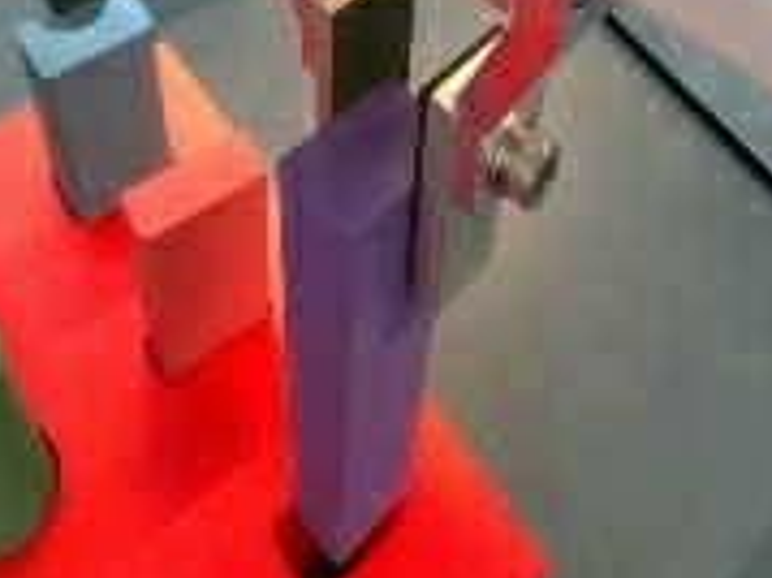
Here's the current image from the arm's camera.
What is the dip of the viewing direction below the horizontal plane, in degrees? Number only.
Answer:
49
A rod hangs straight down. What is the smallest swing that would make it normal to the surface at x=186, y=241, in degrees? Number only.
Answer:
89
